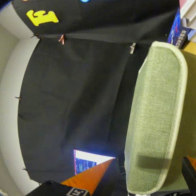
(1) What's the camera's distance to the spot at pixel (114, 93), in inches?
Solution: 39.8 inches
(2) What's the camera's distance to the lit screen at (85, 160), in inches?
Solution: 36.6 inches
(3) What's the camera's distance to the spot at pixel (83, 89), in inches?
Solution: 42.4 inches
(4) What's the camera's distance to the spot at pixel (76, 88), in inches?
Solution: 43.1 inches
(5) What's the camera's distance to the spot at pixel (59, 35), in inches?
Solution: 47.7 inches
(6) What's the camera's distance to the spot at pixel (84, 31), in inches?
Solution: 42.6 inches
